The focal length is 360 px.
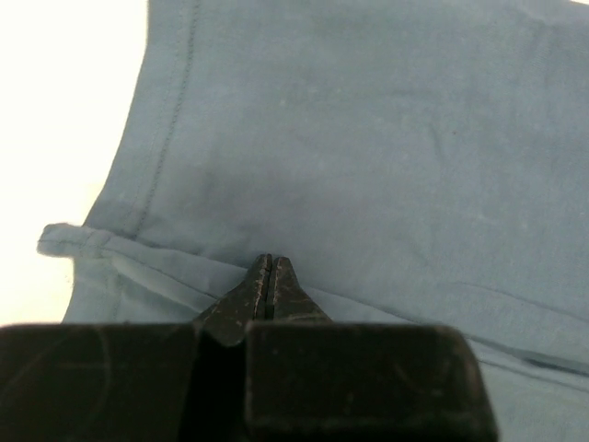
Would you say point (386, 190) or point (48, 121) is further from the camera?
point (48, 121)

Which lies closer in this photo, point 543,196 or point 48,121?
point 543,196

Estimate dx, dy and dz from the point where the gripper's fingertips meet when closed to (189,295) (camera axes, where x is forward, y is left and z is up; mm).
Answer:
(4, 36, -13)

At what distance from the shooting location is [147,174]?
6.34 inches

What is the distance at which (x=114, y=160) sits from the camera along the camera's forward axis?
16.5cm

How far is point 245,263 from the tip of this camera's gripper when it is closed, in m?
0.014

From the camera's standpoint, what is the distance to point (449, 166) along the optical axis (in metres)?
0.149

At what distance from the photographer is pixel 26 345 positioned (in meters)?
0.034

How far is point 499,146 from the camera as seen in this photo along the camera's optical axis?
5.80 inches

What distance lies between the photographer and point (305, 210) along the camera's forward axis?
0.504ft

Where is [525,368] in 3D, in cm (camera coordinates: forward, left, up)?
(14.2, -9.4, -5.7)

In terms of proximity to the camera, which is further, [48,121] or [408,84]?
[48,121]

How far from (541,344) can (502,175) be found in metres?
0.069

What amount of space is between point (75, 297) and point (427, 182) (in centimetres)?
16.5

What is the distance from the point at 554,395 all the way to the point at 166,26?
22.6 cm

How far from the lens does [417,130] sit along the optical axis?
0.495 feet

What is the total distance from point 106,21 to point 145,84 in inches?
1.63

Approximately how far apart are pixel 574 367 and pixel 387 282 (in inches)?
3.10

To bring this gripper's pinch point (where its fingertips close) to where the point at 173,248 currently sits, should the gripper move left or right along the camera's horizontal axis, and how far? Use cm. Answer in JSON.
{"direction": "left", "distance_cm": 4.4}

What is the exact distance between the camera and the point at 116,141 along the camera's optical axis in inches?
6.68

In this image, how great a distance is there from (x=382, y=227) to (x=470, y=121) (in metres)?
0.058

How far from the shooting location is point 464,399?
0.101 feet

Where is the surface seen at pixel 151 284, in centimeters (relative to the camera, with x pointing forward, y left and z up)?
(15.5, 5.9, -2.6)

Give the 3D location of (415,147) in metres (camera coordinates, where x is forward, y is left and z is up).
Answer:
(0.151, -0.054, 0.032)

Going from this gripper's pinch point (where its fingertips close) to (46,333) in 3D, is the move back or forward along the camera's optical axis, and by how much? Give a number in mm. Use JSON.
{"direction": "back", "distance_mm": 115}
